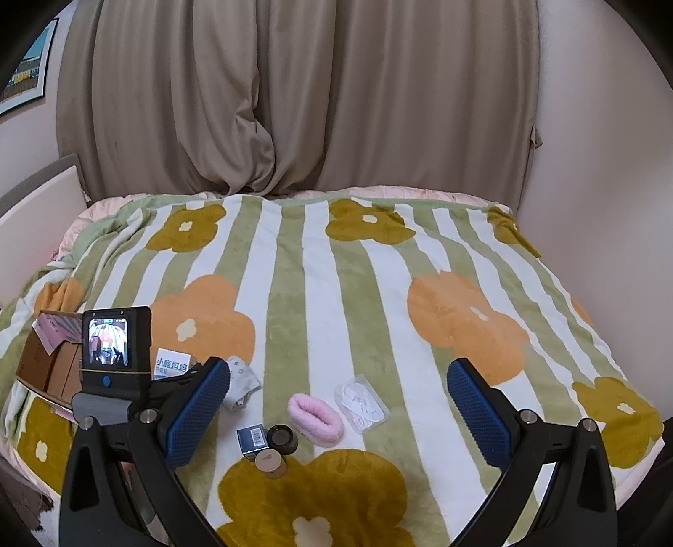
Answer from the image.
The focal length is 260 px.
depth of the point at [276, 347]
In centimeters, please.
40.6cm
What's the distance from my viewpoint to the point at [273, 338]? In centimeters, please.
41.6cm
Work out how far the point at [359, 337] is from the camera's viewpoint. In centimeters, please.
42.6cm
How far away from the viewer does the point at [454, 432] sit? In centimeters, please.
30.0cm
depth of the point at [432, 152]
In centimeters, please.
88.8cm
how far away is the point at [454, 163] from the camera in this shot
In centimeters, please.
91.1cm
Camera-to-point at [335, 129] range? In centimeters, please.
82.6cm
